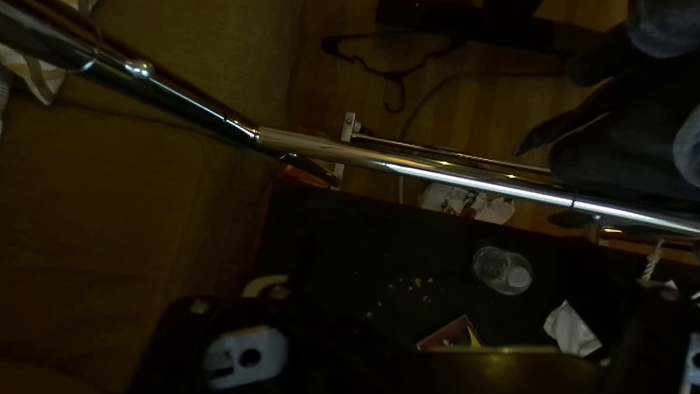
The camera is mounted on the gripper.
Question: Report the depth value at the bottom rod at 468,181.
Answer: Roughly 38.0 cm

Question: In this picture, how far from the camera is the spot at 438,386?
Answer: Roughly 7.5 cm

Question: Need depth of the spot at 400,266 from the camera.
Answer: Roughly 84.4 cm

Question: Depth of the spot at 541,197 from the viewer?
Answer: Roughly 37.7 cm

